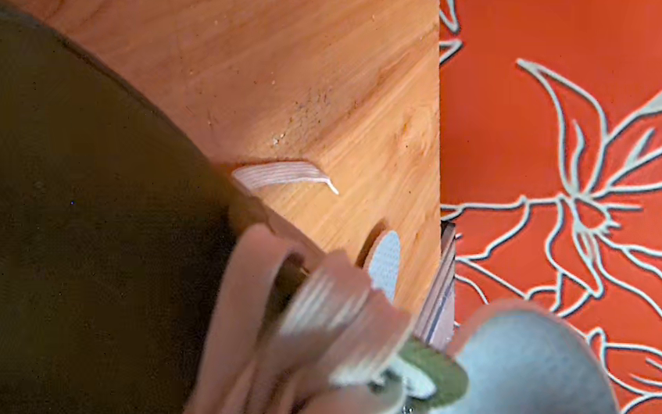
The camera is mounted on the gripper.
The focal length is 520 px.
closer to camera (the spot at 121,16 vs the spot at 349,13) - The spot at 121,16
the spot at 228,55 distance from lens - 21 centimetres
est. distance the spot at 121,16 to the spot at 484,237 - 57 centimetres
Euclidean distance the spot at 226,107 to the spot at 246,5 - 4 centimetres
the spot at 226,107-to-spot at 484,237 depth gap - 44 centimetres
further back: the spot at 309,179 or the spot at 246,5 - The spot at 309,179
